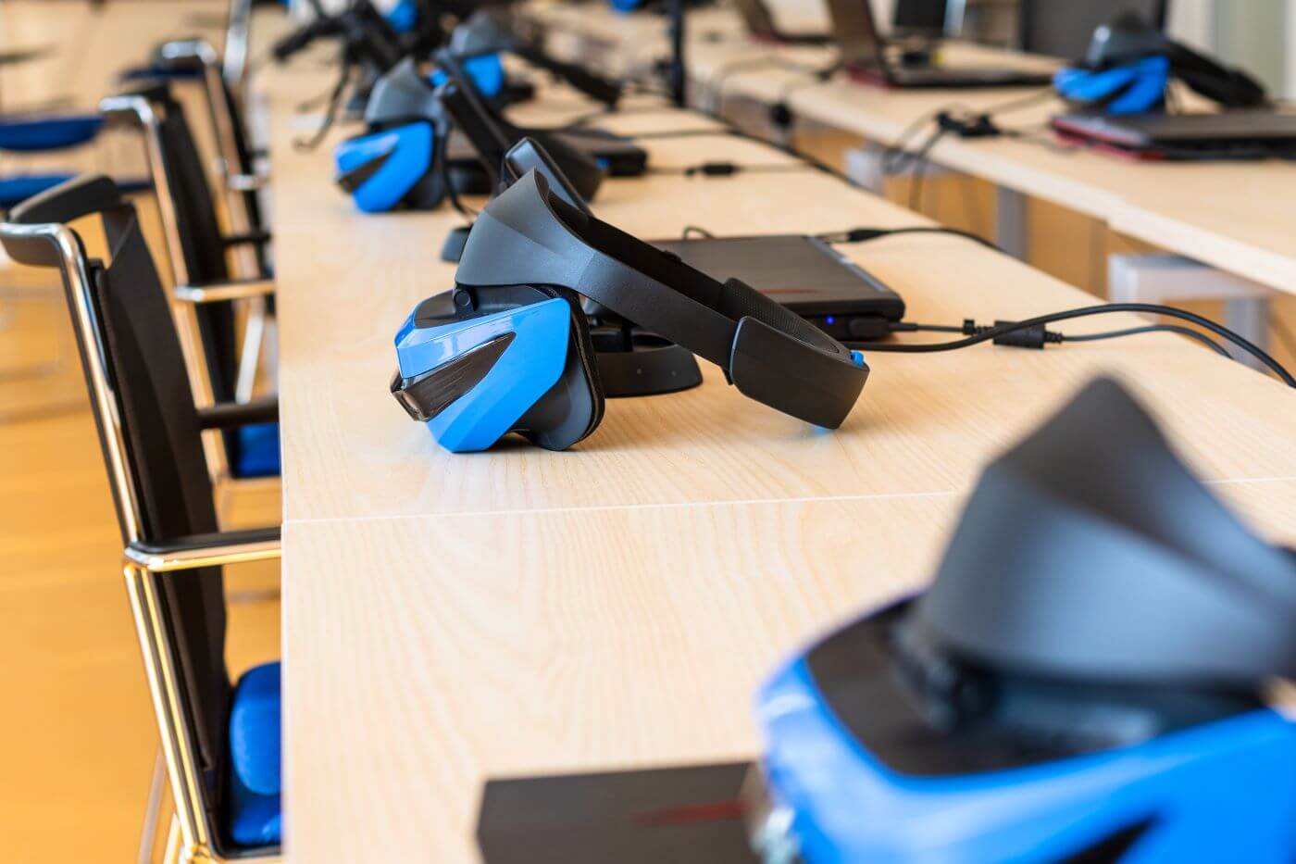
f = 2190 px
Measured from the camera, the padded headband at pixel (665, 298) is 1.25 m away.
